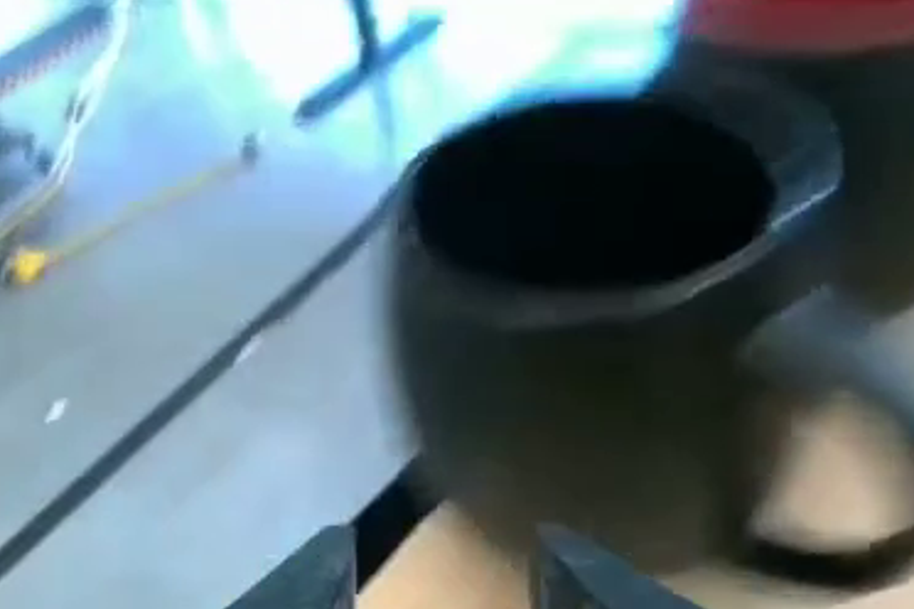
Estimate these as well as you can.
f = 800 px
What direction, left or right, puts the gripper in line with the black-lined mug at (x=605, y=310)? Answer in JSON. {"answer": "right"}
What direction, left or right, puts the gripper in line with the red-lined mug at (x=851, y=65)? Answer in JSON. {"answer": "right"}
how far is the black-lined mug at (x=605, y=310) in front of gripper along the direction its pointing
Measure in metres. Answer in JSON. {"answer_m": 0.042}
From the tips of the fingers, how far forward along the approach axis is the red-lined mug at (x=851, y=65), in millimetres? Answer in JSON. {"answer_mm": 109}
